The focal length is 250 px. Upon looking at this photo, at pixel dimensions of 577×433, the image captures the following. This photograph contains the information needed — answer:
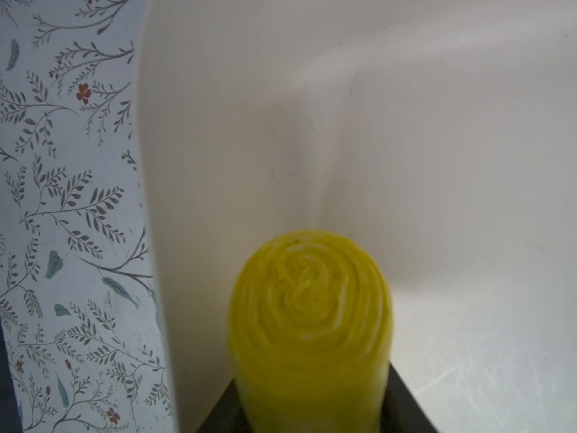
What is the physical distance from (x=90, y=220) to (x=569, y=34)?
0.294m

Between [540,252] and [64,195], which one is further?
[64,195]

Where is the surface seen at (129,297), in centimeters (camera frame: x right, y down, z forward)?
(-12.0, 5.8, 20.3)

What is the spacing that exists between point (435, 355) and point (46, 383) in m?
0.352

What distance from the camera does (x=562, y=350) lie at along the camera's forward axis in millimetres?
89

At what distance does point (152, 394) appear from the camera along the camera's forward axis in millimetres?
205

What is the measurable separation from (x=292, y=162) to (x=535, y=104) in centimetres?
10.1

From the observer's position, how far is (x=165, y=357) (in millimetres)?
195

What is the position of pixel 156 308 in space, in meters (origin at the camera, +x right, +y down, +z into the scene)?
(-0.095, 0.063, 0.192)

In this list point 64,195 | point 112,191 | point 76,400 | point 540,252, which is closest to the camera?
point 540,252

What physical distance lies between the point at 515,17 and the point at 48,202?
12.77 inches

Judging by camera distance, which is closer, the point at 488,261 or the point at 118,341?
the point at 488,261

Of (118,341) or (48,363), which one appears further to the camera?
(48,363)

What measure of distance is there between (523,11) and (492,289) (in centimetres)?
9.9

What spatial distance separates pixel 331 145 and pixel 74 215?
0.220 m

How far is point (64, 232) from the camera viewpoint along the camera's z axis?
227 mm

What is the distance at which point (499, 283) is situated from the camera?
9.6cm

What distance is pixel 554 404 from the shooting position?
9.2 cm

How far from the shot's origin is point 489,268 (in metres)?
0.097

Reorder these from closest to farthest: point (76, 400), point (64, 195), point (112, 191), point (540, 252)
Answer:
point (540, 252) → point (112, 191) → point (64, 195) → point (76, 400)

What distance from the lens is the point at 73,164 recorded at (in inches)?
8.38

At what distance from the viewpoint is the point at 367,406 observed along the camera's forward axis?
57 millimetres

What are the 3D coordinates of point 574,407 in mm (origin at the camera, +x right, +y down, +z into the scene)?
(118, 73, 89)
